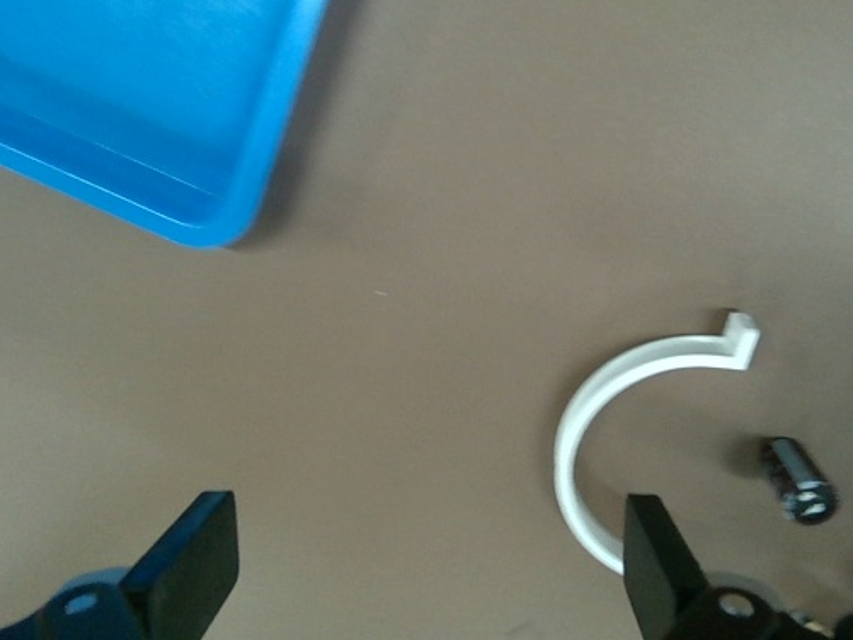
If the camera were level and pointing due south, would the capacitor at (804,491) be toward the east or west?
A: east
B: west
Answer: B: west
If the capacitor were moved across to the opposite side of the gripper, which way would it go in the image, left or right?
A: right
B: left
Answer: B: left
